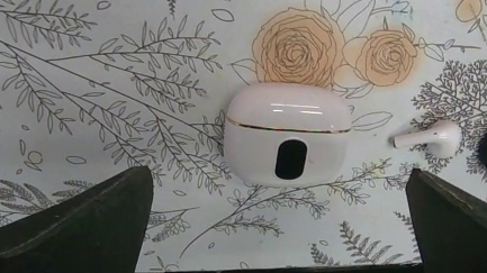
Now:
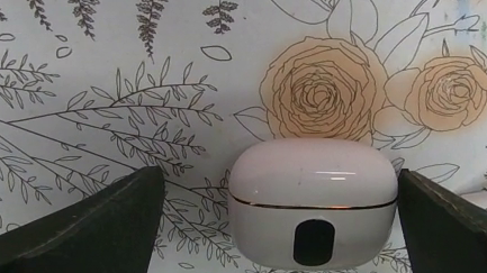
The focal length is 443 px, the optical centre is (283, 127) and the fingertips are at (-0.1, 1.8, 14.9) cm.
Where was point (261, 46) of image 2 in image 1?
[256, 12]
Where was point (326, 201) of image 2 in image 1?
[303, 125]
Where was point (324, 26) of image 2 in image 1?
[302, 0]
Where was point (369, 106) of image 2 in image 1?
[331, 63]
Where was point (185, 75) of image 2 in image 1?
[197, 30]
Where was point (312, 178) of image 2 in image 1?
[291, 109]
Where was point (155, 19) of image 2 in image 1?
out of view
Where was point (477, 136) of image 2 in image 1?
[405, 91]
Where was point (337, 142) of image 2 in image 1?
[309, 86]
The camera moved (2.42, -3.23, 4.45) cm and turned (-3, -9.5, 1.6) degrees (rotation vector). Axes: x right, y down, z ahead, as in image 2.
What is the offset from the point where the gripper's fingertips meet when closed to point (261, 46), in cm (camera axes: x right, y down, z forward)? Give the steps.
Match in image 1: (256, 12)
Lens distortion: small
Corrected for the turn = (256, 12) rotated by (3, 9.5, -1.6) degrees = (326, -14)
Disparity in x = 326 - 261 = 65 px
Pixels from centre = 326 - 283 = 43 px
Depth = (focal length × move right - pixels from centre × move ahead) / disparity = (443 × 2.42 - 43 × 4.45) / 65 = (1072.06 - 191.35) / 65 = 880.71 / 65 = 13.5 cm
Right of the camera = (x - centre x) × depth / focal length = (261 - 283) × 13.5 / 443 = -0.7 cm
Down from the camera = (y - centre y) × depth / focal length = (46 - 127) × 13.5 / 443 = -2.5 cm
Offset = (right, down, depth) - fingertips = (-0.7, -2.5, 13.5) - (-0.1, 1.8, 14.9) = (-0.6, -4.3, -1.4) cm
Between the fingers? no
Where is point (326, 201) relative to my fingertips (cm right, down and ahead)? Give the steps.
Match in image 1: (303, 125)
Lens distortion: small
Corrected for the turn = (303, 125) rotated by (3, 9.5, -1.6) degrees = (378, 100)
Disparity in y = 100 - 201 = -101 px
Pixels from centre = 100 - 127 = -27 px
Depth = (focal length × move down - pixels from centre × move ahead) / disparity = (443 × (-3.23) - (-27) × 4.45) / (-101) = (-1430.89 - (-120.15)) / (-101) = -1310.74 / (-101) = 13.0 cm
Right of the camera = (x - centre x) × depth / focal length = (326 - 283) × 13.0 / 443 = 1.3 cm
Down from the camera = (y - centre y) × depth / focal length = (201 - 127) × 13.0 / 443 = 2.2 cm
Offset = (right, down, depth) - fingertips = (1.3, 2.2, 13.0) - (-0.1, 1.8, 14.9) = (1.4, 0.4, -1.9) cm
Between the fingers? maybe
